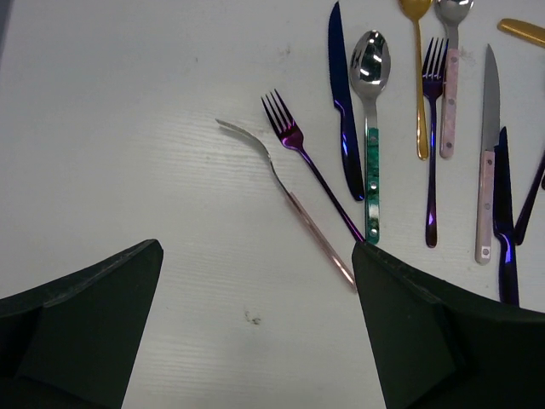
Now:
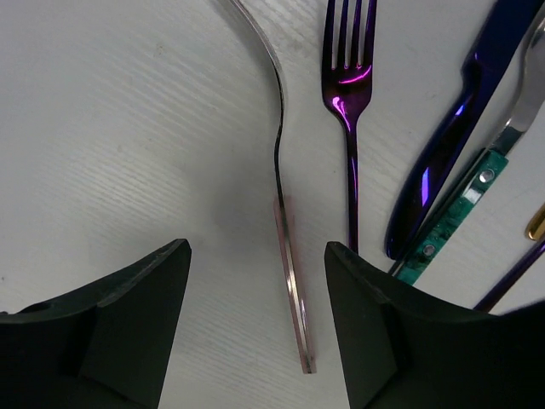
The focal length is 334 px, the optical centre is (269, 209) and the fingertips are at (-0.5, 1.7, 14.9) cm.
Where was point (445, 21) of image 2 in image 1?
[315, 94]
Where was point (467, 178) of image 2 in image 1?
[366, 145]
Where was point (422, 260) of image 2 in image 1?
[374, 192]
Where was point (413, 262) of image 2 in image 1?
[370, 195]
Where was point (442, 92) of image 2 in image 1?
[332, 119]
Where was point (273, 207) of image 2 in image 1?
[287, 201]
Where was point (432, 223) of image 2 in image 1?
[366, 172]
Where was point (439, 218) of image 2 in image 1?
[367, 168]
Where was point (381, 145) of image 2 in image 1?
[319, 152]
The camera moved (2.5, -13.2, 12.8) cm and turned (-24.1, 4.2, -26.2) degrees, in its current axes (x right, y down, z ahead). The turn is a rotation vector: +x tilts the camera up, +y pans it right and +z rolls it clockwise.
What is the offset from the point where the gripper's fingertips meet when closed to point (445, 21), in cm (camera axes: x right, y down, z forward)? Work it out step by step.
Same point in image 1: (315, 94)
Lens distortion: small
Without the rotation = (315, 94) rotated by (24.1, -4.2, 26.2) degrees = (394, -54)
Disparity in y = -54 − 21 = -75 px
Pixels from centre = -54 − 209 = -263 px
Depth = (focal length × move down − pixels from centre × move ahead) ÷ disparity = (334 × (-13.2) − (-263) × 12.8) ÷ (-75) = (-4408.8 − (-3366.4)) ÷ (-75) = -1042.4 ÷ (-75) = 13.9 cm
Right of the camera ≈ 7.5 cm
Down from the camera ≈ -7.9 cm
Offset = (right, down, depth) − fingertips = (7.5, -7.9, 13.9) − (-0.5, 1.7, 14.9) = (8.0, -9.6, -1.0) cm
Would the fingertips close on that exact spot? no
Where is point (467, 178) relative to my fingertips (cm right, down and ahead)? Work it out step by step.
Same point in image 1: (366, 145)
Lens distortion: small
Without the rotation = (366, 145) rotated by (24.1, -4.2, 26.2) degrees = (408, 41)
Disparity in y = 41 − 178 = -137 px
Pixels from centre = 41 − 209 = -168 px
Depth = (focal length × move down − pixels from centre × move ahead) ÷ disparity = (334 × (-13.2) − (-168) × 12.8) ÷ (-137) = (-4408.8 − (-2150.4)) ÷ (-137) = -2258.4 ÷ (-137) = 16.5 cm
Right of the camera = (x − centre x) × depth ÷ focal length = (467 − 269) × 16.5 ÷ 334 = 9.8 cm
Down from the camera = (y − centre y) × depth ÷ focal length = (178 − 209) × 16.5 ÷ 334 = -1.5 cm
Offset = (right, down, depth) − fingertips = (9.8, -1.5, 16.5) − (-0.5, 1.7, 14.9) = (10.3, -3.2, 1.6) cm
Would the fingertips close on that exact spot? no
